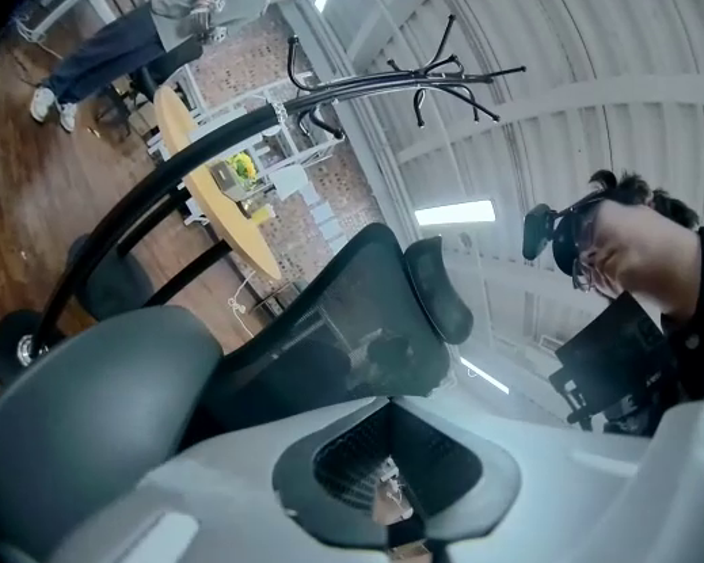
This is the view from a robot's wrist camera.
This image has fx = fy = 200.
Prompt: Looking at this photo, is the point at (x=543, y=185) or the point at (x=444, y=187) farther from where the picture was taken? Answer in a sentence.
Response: That would be the point at (x=444, y=187).

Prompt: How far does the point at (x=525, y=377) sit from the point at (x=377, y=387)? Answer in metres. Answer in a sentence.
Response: They're about 2.85 meters apart.

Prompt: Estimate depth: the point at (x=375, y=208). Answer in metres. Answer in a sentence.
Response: It's roughly 2.61 meters from the lens.

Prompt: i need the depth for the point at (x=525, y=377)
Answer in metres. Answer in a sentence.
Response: It's 1.95 meters away.

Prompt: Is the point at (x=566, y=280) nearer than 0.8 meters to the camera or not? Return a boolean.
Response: False

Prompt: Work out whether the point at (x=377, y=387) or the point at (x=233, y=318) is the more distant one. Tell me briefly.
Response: The point at (x=233, y=318), by depth.

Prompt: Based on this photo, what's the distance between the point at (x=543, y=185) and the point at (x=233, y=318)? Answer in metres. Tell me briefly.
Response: About 2.69 meters apart.

